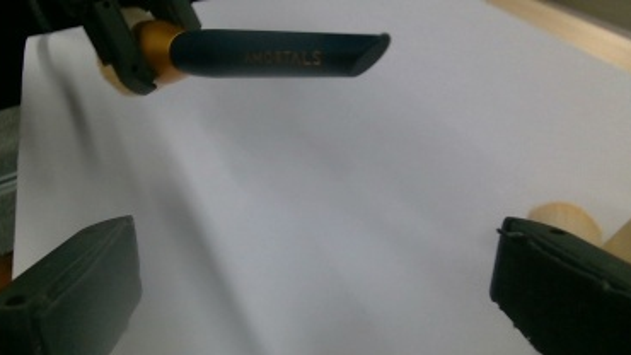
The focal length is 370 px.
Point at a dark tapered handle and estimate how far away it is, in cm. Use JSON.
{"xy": [212, 53], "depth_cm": 13.3}
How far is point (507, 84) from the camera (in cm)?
31.8
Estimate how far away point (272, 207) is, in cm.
24.7
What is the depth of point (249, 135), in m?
0.295
